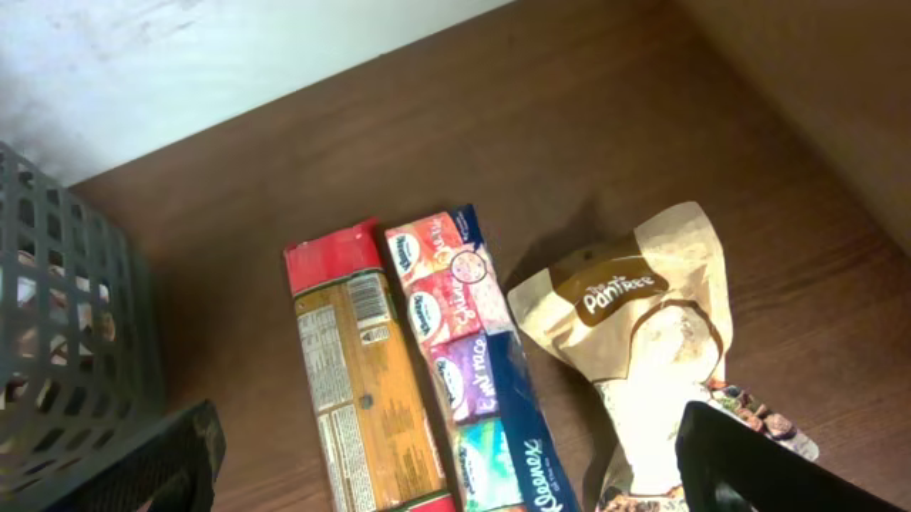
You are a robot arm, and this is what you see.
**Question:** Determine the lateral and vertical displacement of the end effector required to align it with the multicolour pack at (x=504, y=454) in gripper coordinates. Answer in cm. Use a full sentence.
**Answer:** To center the multicolour pack at (x=504, y=454) on the tool axis, the gripper moves 3.2 cm right and 15.9 cm down.

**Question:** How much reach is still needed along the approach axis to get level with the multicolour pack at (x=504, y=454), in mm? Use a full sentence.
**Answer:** Counting only the direction the gripper points, the multicolour pack at (x=504, y=454) is ahead of the jaw tips by 136 mm.

